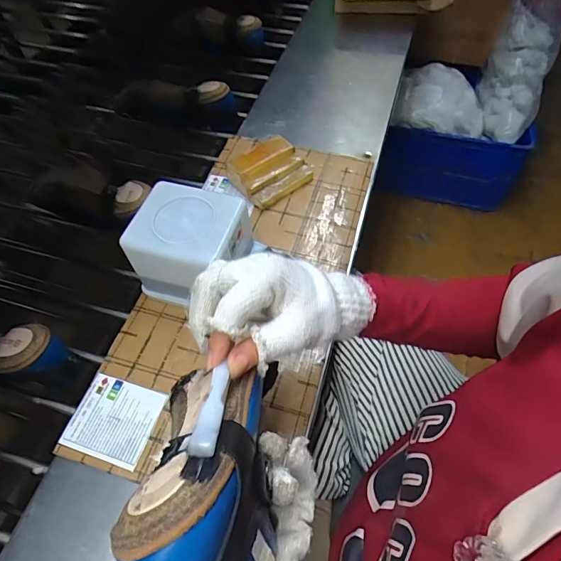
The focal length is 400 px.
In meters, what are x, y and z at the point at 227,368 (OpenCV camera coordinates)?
(-0.034, 0.057, 0.255)

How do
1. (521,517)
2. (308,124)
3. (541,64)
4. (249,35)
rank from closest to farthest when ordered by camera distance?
(521,517) < (308,124) < (249,35) < (541,64)

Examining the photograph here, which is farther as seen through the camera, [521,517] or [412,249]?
[412,249]

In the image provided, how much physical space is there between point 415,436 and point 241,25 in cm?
87.1

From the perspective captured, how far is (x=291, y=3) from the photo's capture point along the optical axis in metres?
1.009

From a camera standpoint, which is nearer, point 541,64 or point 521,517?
point 521,517

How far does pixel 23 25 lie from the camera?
3.980ft

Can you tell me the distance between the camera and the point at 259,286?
0.265 meters

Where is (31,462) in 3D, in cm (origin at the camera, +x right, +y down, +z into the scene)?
(-27.2, 19.9, 43.5)

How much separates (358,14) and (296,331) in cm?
88.9

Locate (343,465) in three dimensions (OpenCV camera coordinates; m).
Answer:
(0.083, 0.246, 0.529)

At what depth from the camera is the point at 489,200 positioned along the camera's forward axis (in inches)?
62.39

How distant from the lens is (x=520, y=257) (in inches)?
59.40

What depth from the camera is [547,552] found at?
145mm

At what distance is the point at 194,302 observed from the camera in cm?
26.9

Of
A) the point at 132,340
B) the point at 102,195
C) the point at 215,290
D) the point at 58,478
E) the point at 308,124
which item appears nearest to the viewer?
the point at 215,290

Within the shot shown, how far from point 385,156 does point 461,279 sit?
4.050 feet

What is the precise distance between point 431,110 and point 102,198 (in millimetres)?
1206

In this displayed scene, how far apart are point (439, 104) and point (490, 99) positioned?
8.22 inches

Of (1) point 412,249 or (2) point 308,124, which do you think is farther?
(1) point 412,249

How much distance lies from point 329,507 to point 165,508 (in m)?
0.391

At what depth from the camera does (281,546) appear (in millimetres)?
265

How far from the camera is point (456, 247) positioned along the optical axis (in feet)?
5.058
